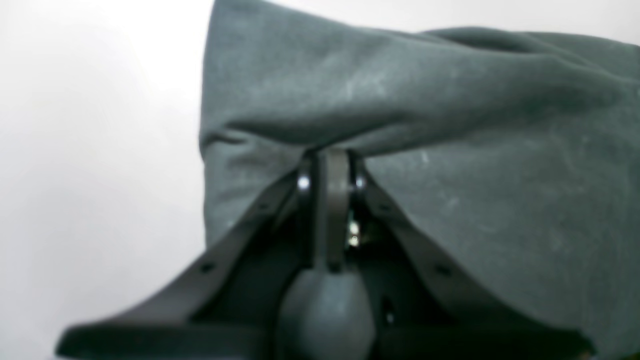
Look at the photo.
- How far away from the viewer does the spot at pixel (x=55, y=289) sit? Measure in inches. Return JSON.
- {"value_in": 4.2}
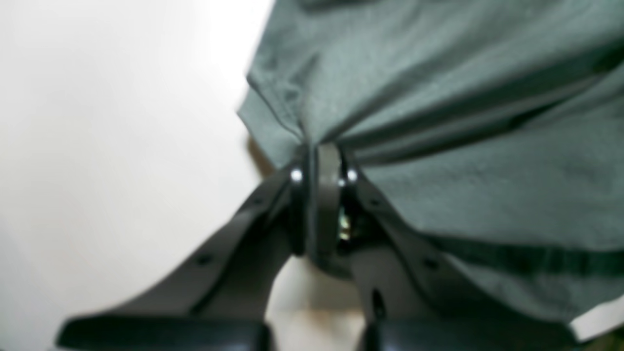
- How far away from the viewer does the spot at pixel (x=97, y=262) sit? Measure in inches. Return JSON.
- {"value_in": 7.0}
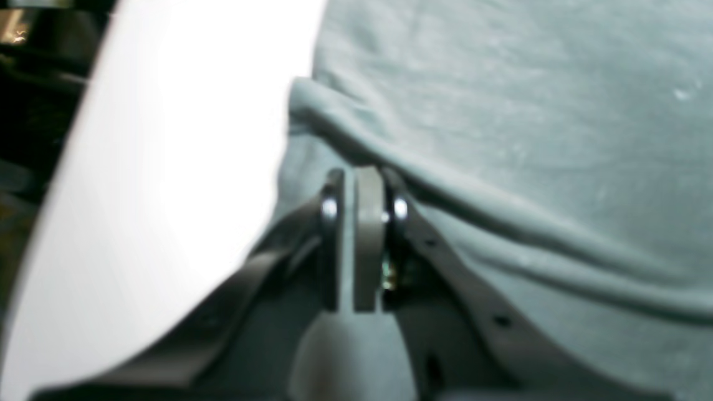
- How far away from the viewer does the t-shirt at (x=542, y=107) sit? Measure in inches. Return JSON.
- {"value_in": 8.3}
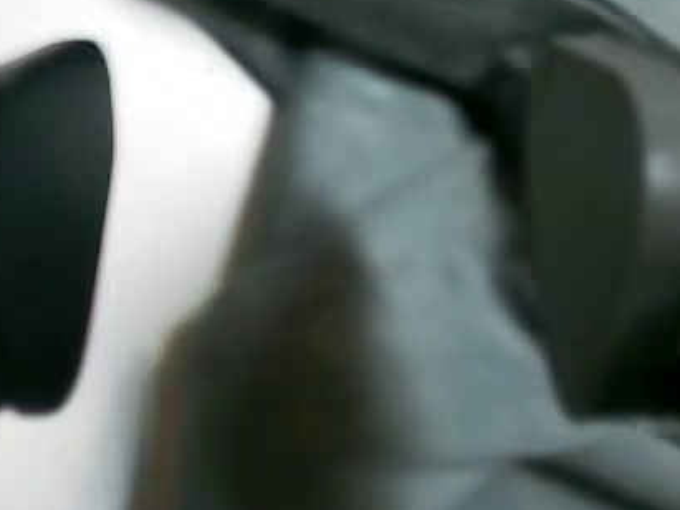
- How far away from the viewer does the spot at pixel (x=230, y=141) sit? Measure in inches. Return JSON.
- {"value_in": 7.1}
